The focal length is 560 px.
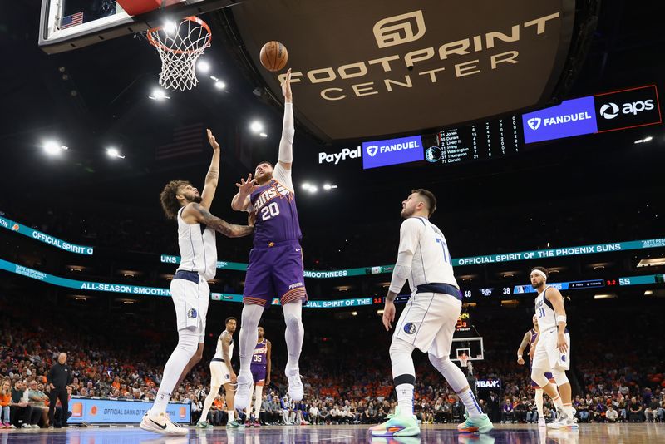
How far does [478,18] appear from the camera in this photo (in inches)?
325

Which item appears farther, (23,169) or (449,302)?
(23,169)

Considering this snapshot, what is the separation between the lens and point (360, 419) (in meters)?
24.5

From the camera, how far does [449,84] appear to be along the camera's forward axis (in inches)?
364

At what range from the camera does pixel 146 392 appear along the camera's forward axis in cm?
2130

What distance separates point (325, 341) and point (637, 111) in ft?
74.7

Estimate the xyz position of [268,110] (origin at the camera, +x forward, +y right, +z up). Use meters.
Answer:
(24.11, -2.72, 4.79)

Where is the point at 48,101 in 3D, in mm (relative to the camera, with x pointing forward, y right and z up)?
(19562, -9868, 4204)

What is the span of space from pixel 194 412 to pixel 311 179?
13086 mm

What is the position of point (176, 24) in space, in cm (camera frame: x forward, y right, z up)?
(903, -250, 317)

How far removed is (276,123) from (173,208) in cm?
1940

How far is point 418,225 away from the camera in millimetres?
5125

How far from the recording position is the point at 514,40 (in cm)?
853

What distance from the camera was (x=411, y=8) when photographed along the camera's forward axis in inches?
315

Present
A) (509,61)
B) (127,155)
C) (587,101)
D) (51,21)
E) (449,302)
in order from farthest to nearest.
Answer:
1. (127,155)
2. (587,101)
3. (509,61)
4. (51,21)
5. (449,302)

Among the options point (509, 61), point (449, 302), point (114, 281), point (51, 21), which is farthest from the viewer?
point (114, 281)

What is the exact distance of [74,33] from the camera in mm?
6855

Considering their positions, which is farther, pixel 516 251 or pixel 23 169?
pixel 516 251

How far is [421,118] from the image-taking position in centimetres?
998

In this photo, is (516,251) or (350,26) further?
(516,251)

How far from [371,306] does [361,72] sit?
27.2 metres

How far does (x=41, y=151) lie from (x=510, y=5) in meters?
22.1

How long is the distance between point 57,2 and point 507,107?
276 inches
